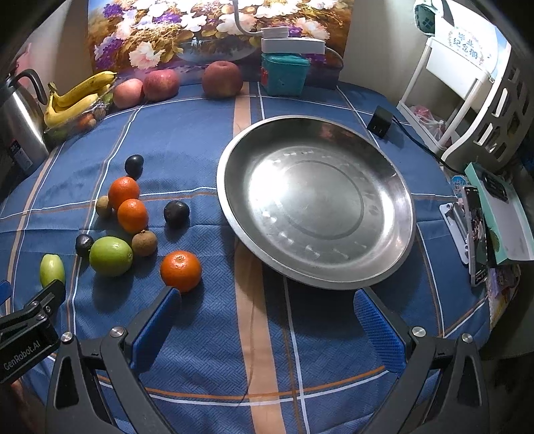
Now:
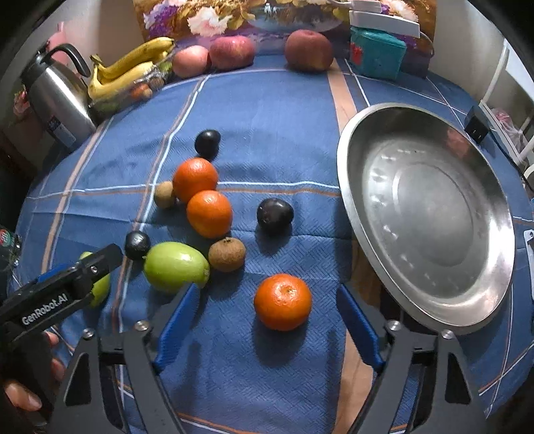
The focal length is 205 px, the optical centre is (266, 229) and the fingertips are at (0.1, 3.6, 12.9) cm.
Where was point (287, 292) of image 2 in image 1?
[179, 260]
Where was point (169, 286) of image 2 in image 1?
[105, 268]
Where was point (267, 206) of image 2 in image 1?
[169, 206]
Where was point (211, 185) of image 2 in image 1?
[134, 196]
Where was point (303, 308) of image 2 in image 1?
[191, 270]
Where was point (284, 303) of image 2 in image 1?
[177, 267]
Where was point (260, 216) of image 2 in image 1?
[165, 214]
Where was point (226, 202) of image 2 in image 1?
[142, 205]
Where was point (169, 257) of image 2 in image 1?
[104, 245]
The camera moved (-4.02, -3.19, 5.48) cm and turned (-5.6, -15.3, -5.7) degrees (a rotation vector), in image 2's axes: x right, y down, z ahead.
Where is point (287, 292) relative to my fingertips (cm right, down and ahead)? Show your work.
Same point in image 1: (179, 260)
Lens distortion: small
Without the rotation = (179, 260) rotated by (5.6, 15.3, 5.7) degrees = (237, 233)
Shift in y = 233 - 292 = -59 px
Pixels from centre = 233 - 229 = 4 px
Depth = (focal length * move down - pixels from centre * move ahead) / shift = (205 * (-3.19) - 4 * 5.48) / (-59) = (-653.95 - 21.92) / (-59) = -675.87 / (-59) = 11.5 cm
Right of the camera: about 1.2 cm
Down from the camera: about 3.7 cm
From the fingertips = (right, down, depth) - fingertips = (1.2, 3.7, 11.5) - (0.1, 3.6, 12.9) = (1.1, 0.1, -1.4) cm
Would the fingertips close on that exact spot? yes
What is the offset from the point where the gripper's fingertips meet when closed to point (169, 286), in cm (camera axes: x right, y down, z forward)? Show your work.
Same point in image 1: (105, 268)
Lens distortion: large, but it has little effect on this depth
Without the rotation = (105, 268) rotated by (5.6, 15.3, 5.7) degrees = (179, 232)
Shift in y = 232 - 286 = -54 px
Pixels from centre = 232 - 229 = 3 px
Depth = (focal length * move down - pixels from centre * move ahead) / shift = (205 * (-3.19) - 3 * 5.48) / (-54) = (-653.95 - 16.44) / (-54) = -670.39 / (-54) = 12.4 cm
Right of the camera: about -6.5 cm
Down from the camera: about 3.9 cm
From the fingertips = (right, down, depth) - fingertips = (-6.5, 3.9, 12.4) - (0.1, 3.6, 12.9) = (-6.6, 0.3, -0.5) cm
Would the fingertips close on that exact spot? no
